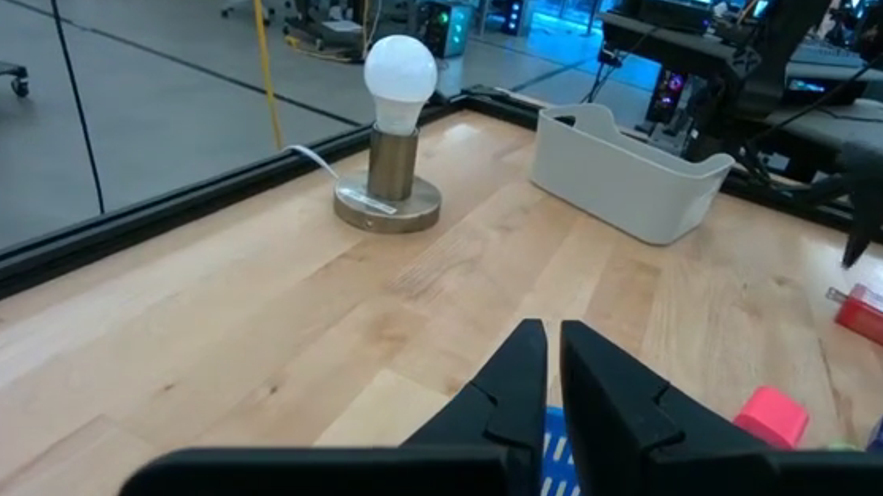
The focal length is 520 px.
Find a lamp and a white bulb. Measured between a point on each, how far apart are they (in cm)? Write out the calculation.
Lamp: at (389, 202), depth ≈ 45.6 cm
White bulb: at (398, 61), depth ≈ 39.9 cm
Difference in the image plane ≈ 10.7 cm
Depth difference = 45.6 - 39.9 = 5.7 cm
Distance = sqrt(difference in the image plane^2 + depth difference^2) = sqrt(10.7^2 + 5.7^2) = 12.1 cm
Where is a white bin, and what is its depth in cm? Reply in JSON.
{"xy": [617, 178], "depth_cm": 52.2}
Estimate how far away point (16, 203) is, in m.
1.70
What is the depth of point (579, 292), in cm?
42.7
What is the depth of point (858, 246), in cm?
44.2
